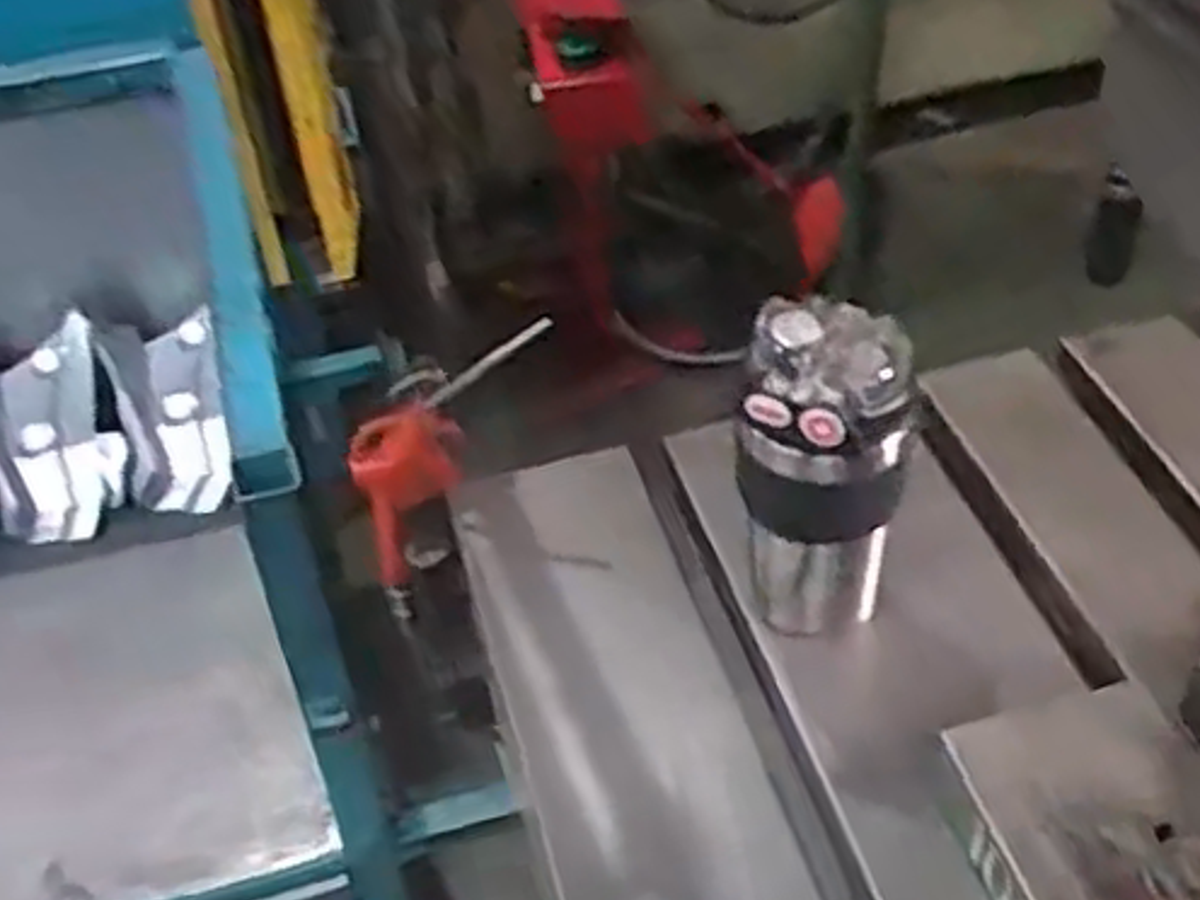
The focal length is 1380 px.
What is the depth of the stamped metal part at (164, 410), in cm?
130.4
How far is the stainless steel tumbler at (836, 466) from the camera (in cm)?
68.5
